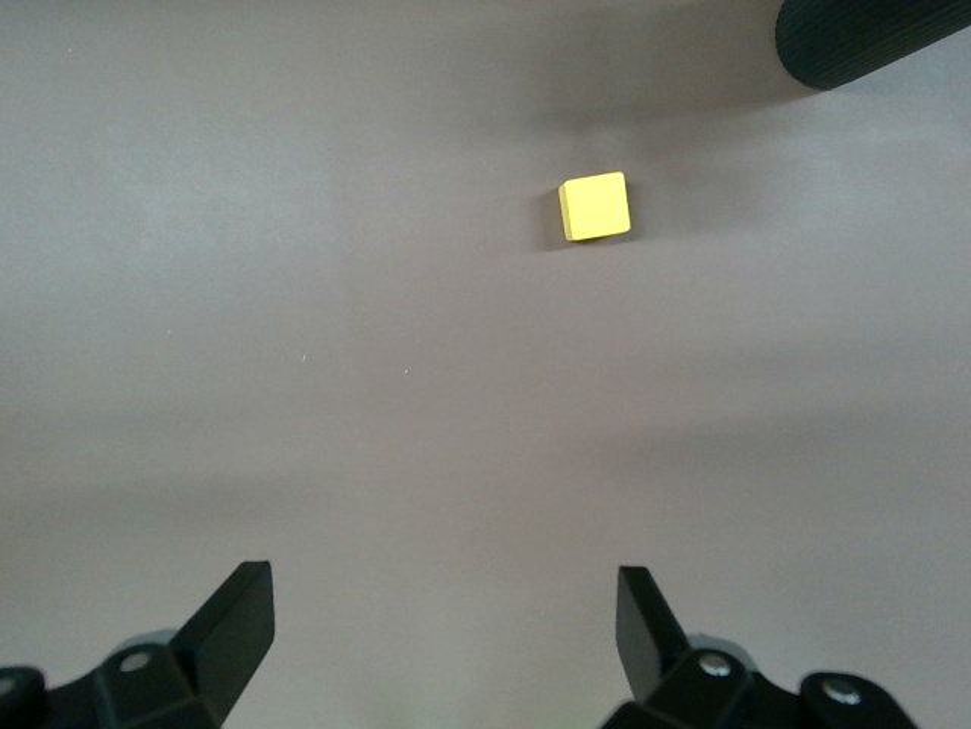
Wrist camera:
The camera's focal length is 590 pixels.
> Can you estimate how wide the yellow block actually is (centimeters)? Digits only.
5.5
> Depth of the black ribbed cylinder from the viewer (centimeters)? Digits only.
43.8
